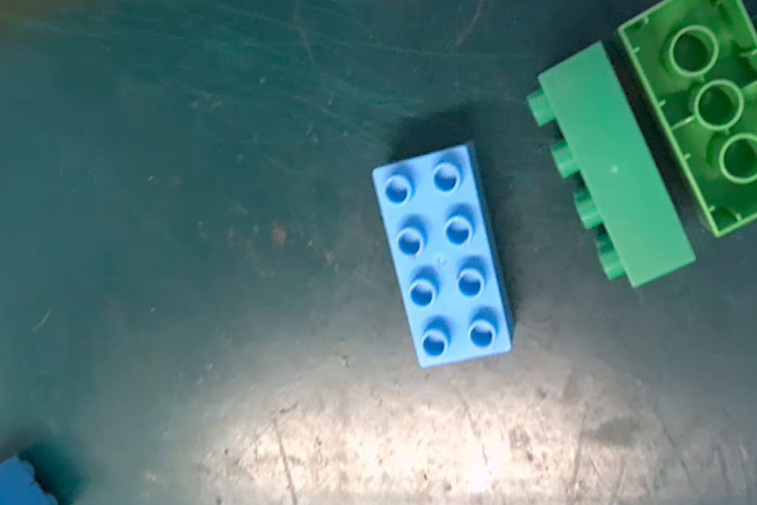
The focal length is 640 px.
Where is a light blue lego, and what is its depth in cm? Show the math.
Position in the image: (442, 256)
Edges: (420, 156), (468, 361)
Span in pixels = sqrt((468 - 420)**2 + (361 - 156)**2) = 211 px
True span ~ 6.3 cm
Distance = focal length * true span / span in pixels = 640 * 6.3 / 211 = 19.1 cm
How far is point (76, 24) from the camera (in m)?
0.234
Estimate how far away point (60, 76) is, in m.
0.239
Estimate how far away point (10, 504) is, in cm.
25.5
